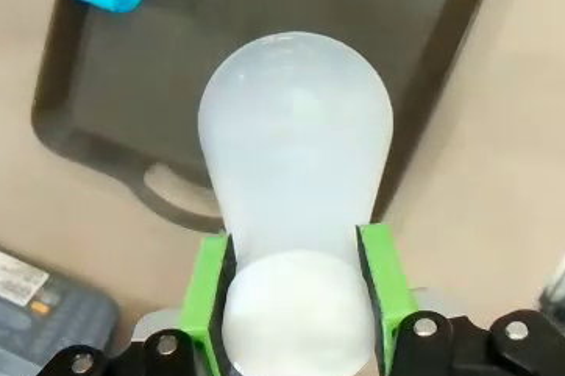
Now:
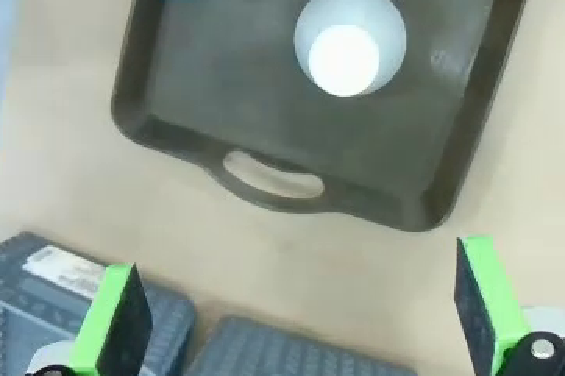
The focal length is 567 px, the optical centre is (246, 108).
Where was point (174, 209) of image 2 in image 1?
[96, 215]
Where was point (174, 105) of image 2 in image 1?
[96, 115]
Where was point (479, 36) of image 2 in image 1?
[416, 67]
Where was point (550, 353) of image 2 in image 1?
on the gripper
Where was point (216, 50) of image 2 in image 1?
[139, 64]
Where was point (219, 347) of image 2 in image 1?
hidden
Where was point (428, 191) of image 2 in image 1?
hidden
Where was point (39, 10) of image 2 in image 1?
out of view
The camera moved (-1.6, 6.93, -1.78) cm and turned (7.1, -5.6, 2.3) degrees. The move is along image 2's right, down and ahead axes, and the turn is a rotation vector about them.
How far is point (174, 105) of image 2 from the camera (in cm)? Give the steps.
Match in image 1: (96, 115)
Lens distortion: small
Corrected for the turn = (96, 115) rotated by (-7.1, 5.6, -2.3) degrees = (155, 190)
Parallax in y = 190 - 105 = 85 px
Pixels from centre = 190 - 108 = 82 px
Depth = (focal length × move down - pixels from centre × move ahead) / parallax = (567 × 6.93 - 82 × (-1.78)) / 85 = (3929.31 - (-145.96)) / 85 = 4075.27 / 85 = 47.9 cm
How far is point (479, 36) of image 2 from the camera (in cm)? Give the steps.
Match in image 1: (416, 67)
Lens distortion: too large to triangulate
Depth ≈ 41.0 cm
